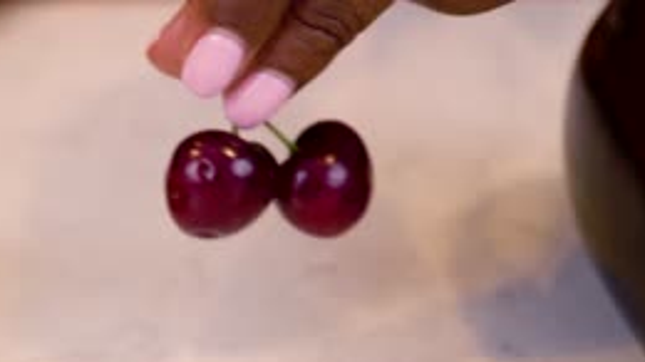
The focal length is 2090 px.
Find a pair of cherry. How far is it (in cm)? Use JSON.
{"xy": [259, 179], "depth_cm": 47.0}
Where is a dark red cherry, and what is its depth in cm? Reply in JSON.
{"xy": [326, 179], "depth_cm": 47.2}
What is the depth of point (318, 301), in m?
0.527
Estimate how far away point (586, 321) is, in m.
0.519
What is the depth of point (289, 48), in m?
0.455
